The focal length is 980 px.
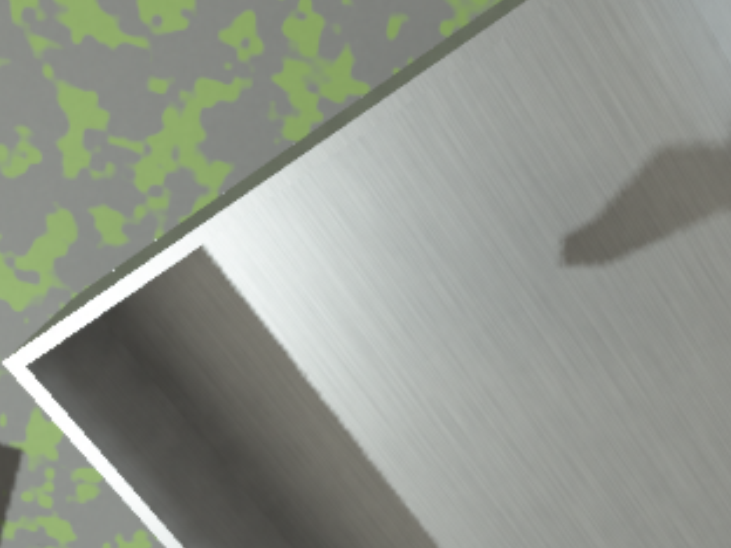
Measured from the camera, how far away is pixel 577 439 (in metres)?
0.23

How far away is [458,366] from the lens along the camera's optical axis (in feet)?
0.75

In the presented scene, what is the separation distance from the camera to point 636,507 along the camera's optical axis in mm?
235

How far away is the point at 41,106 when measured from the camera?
22.0 centimetres

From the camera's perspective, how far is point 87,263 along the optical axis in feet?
0.76

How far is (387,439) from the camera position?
0.771 feet

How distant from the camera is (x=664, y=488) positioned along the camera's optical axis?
0.23m

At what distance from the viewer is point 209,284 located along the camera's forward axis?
22.7cm

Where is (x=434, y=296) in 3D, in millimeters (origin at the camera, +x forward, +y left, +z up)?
(223, -16, -5)
